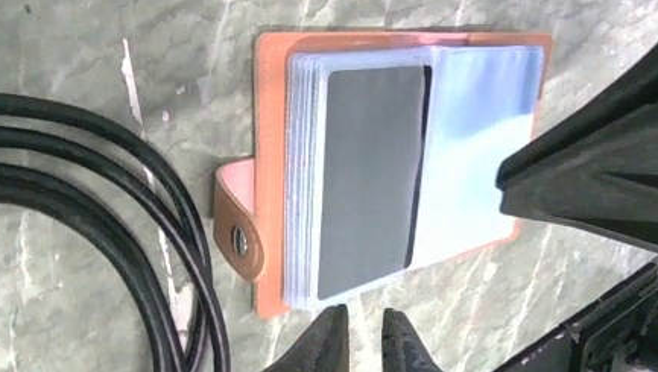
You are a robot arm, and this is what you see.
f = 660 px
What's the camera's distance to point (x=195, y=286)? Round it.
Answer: 22 centimeters
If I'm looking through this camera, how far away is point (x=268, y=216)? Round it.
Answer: 24 centimeters
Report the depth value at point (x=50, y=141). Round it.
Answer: 18 centimeters
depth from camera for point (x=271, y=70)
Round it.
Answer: 22 centimeters
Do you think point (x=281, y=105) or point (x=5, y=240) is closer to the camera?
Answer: point (x=5, y=240)
